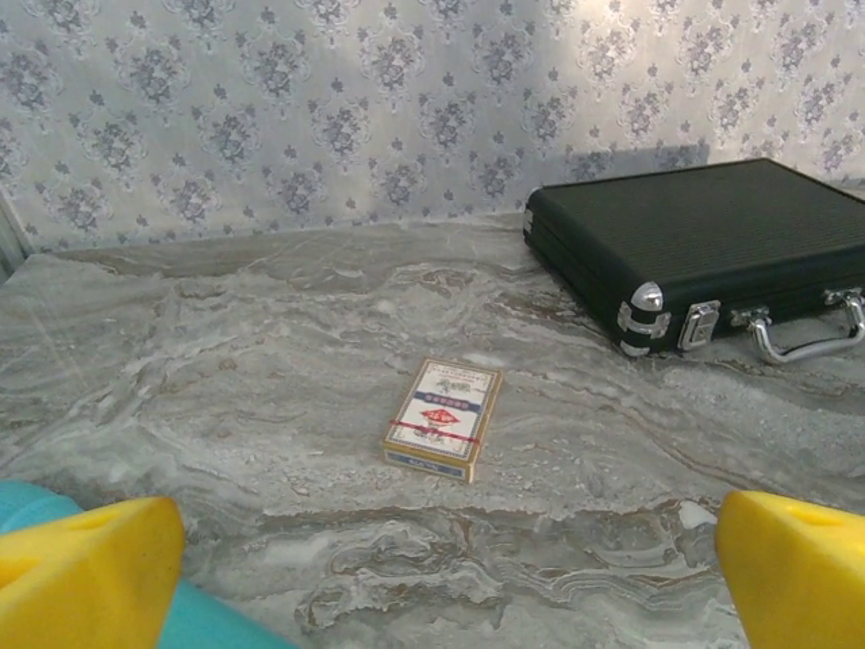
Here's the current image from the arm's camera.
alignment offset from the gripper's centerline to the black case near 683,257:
Right 18 cm, down 6 cm.
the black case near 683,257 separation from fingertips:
38 cm.
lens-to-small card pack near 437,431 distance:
33 cm.
